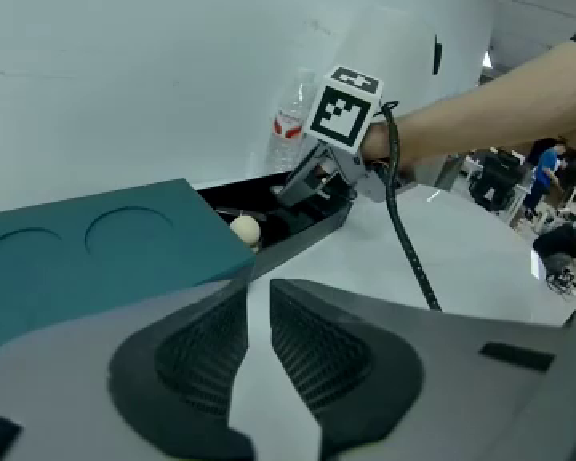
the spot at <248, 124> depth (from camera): 38.7 centimeters
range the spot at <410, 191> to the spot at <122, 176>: 68.0 centimeters
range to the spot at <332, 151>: 26.7 centimeters
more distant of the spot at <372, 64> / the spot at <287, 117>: the spot at <287, 117>
